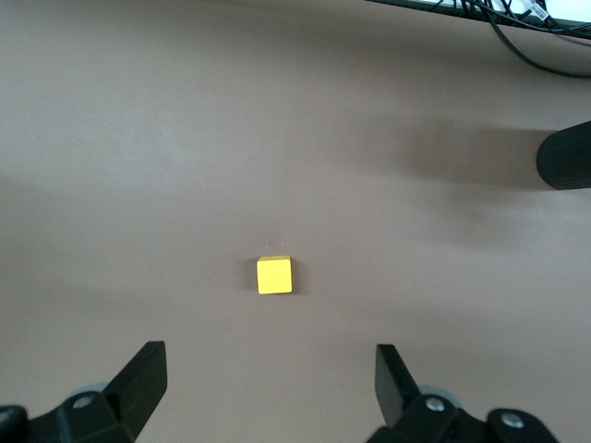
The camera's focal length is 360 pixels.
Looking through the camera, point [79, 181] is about 57.7 centimetres away.
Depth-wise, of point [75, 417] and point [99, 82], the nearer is point [75, 417].
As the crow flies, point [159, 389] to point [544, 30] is 71.9 centimetres.
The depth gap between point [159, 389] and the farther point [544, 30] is 42.0 centimetres.
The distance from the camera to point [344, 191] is 57.4 centimetres.
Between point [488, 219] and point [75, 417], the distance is 60.4 centimetres.
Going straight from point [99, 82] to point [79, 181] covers 16.3 centimetres.
